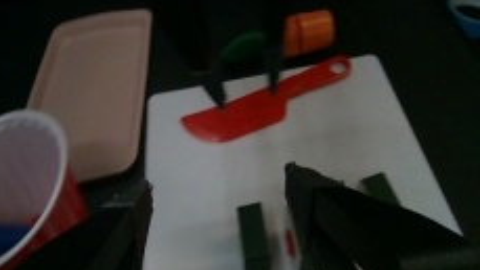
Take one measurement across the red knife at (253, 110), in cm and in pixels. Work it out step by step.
Real size ≈ 16.2 cm
Endpoints: (193, 134), (349, 72)
Size in pixels = √((349 - 193)² + (134 - 72)²) = 168 px
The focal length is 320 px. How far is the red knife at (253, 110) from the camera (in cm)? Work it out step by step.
Distance = focal length × real size / size in pixels = 320 × 16.2 / 168 = 30.9 cm
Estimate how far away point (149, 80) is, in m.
0.36
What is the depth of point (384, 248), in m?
0.08
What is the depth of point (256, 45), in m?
0.34
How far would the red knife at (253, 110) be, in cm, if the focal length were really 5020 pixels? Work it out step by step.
Distance = focal length × real size / size in pixels = 5020 × 16.2 / 168 = 484.1 cm
